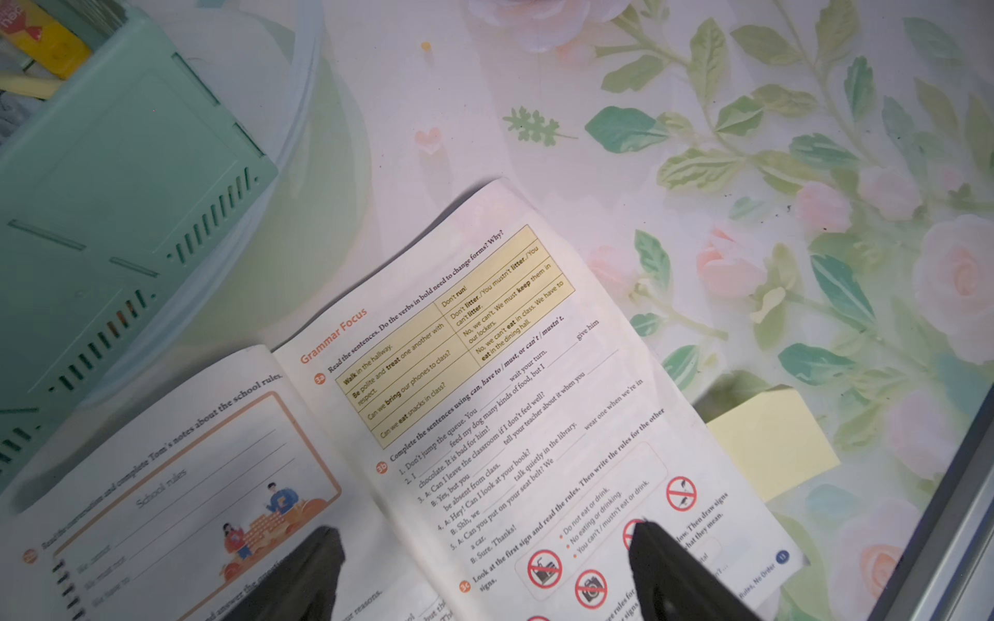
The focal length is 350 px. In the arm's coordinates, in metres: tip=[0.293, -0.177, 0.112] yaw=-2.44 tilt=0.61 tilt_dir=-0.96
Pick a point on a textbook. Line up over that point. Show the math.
Textbook: pixel (467, 421)
Going straight down, the gripper lands at: (478, 448)
Offset right in the picture ≈ -0.005 m
Offset up in the picture ≈ 0.014 m
Picture right, in the arm's axes = (cos(yaw), sin(yaw)) = (cos(-2.44), sin(-2.44)) = (-0.764, -0.645)
Picture up, in the arm's axes = (-sin(yaw), cos(yaw)) = (0.645, -0.764)
Move = offset right × picture right + offset up × picture up = -0.005 × (-0.764, -0.645) + 0.014 × (0.645, -0.764) = (0.013, -0.007) m
Goal = tip + move = (0.293, -0.177) + (0.013, -0.007) = (0.306, -0.184) m
Length of the move = √(0.013² + (-0.007)²) = 0.015 m
Already lined up (within 0.02 m)? 0.015 < 0.02, so yes
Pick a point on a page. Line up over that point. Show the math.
Page: pixel (519, 432)
Going straight down, the gripper lands at: (478, 448)
Offset right in the picture ≈ 0.022 m
Offset up in the picture ≈ 0.008 m
Picture right, in the arm's axes = (cos(yaw), sin(yaw)) = (cos(-2.44), sin(-2.44)) = (-0.764, -0.645)
Picture up, in the arm's axes = (-sin(yaw), cos(yaw)) = (0.645, -0.764)
Move = offset right × picture right + offset up × picture up = 0.022 × (-0.764, -0.645) + 0.008 × (0.645, -0.764) = (-0.012, -0.020) m
Goal = tip + move = (0.293, -0.177) + (-0.012, -0.020) = (0.281, -0.197) m
Length of the move = √((-0.012)² + (-0.020)²) = 0.023 m
Already lined up (within 0.02 m)? 0.023 ≥ 0.02, so no
